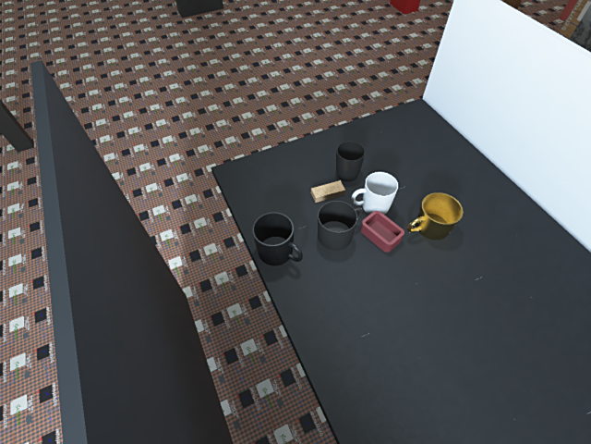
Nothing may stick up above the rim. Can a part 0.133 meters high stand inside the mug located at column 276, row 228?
No.

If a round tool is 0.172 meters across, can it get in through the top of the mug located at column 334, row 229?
No.

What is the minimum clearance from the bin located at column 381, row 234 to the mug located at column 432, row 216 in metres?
About 0.009 meters.

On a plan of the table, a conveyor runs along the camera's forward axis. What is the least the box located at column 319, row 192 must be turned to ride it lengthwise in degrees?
About 72°.

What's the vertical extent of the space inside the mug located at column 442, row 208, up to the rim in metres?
About 0.074 meters.

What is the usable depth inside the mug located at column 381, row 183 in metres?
About 0.080 meters.

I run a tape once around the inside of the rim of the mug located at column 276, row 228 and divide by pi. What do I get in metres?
About 0.087 meters.

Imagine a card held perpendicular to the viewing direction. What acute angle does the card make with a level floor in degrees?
About 35°.

